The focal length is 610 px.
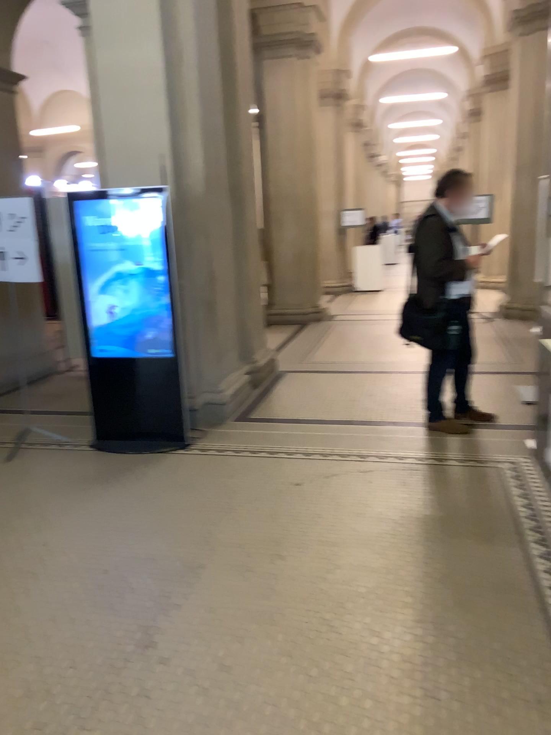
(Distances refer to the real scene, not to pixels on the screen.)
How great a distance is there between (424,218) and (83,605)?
3094 mm

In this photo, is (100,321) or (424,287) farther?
(100,321)

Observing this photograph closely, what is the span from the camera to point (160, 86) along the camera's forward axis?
14.6 ft

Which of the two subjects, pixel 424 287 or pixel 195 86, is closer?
pixel 424 287

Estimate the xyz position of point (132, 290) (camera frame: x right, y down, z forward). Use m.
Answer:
(-1.02, -0.53, 4.29)

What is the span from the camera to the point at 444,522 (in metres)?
3.11

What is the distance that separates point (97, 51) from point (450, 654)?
4314mm

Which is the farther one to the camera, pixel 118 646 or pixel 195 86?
pixel 195 86

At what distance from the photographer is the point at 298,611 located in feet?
8.07

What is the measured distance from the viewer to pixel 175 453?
168 inches

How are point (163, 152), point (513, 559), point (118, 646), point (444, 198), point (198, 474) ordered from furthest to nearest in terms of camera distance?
point (163, 152)
point (444, 198)
point (198, 474)
point (513, 559)
point (118, 646)

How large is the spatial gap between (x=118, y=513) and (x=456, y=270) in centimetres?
262

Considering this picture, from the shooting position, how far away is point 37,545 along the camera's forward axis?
3084 mm

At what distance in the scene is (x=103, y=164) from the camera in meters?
4.48

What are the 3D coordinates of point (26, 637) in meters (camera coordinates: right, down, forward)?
(-0.98, 1.06, 2.37)

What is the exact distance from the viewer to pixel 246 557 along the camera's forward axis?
114 inches

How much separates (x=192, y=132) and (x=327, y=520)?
3075 mm

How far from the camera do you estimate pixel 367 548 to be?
9.52 ft

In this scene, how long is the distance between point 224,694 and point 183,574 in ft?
2.56

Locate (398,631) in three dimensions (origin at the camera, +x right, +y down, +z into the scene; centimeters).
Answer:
(46, 101, 231)

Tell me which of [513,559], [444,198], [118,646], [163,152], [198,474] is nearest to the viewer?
[118,646]

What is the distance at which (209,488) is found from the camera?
3.68m

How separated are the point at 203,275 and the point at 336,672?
11.3ft
